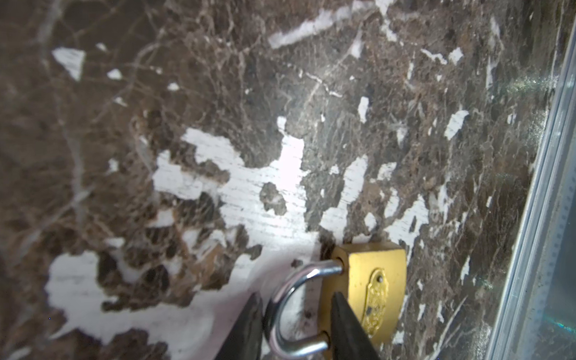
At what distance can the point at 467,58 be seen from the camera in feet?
0.474

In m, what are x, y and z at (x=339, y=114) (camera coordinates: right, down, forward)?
(0.023, -0.027, 0.105)

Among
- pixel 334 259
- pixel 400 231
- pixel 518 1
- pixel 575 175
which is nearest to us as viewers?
pixel 334 259

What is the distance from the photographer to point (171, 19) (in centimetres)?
7.1

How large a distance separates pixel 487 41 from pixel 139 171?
21.3 centimetres

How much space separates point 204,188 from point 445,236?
0.164m

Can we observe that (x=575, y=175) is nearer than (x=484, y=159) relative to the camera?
No

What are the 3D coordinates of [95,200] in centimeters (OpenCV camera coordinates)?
(-5.5, 0.5, 7.0)

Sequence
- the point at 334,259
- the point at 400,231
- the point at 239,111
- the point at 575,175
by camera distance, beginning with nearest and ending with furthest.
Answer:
the point at 239,111 → the point at 334,259 → the point at 400,231 → the point at 575,175

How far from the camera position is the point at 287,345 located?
10.0cm

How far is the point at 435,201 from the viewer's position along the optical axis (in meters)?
0.152

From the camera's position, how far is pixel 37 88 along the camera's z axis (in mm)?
60

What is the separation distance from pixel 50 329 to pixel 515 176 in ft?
1.000

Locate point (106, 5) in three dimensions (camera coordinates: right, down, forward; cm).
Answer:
(-4.9, -4.4, 6.3)

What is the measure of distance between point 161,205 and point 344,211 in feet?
0.255

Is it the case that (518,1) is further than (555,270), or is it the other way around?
(555,270)

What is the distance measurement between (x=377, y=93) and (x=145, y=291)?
12.0 centimetres

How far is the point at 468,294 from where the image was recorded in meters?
0.195

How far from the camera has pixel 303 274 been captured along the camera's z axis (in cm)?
10.0

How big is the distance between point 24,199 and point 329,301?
0.359 feet

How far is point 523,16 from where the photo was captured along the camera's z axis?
171 mm

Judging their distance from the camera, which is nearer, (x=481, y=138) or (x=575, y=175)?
(x=481, y=138)

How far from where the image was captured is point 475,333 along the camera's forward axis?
0.214 m
